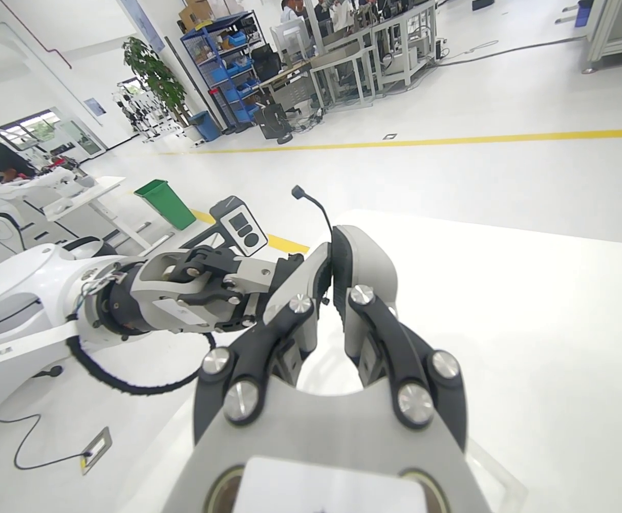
<question>Which is closer to where the photo was taken from, the point at x=128, y=243 or the point at x=89, y=84?
A) the point at x=128, y=243 B) the point at x=89, y=84</question>
<answer>A) the point at x=128, y=243</answer>
<question>I'd like the distance from the camera to the point at x=389, y=124.
A) 2.49 m B) 4.68 m</question>
<answer>A) 2.49 m</answer>
<question>Is the point at x=132, y=434 out past 0.5 m from the camera?
A) No B) Yes</question>
<answer>B) Yes</answer>
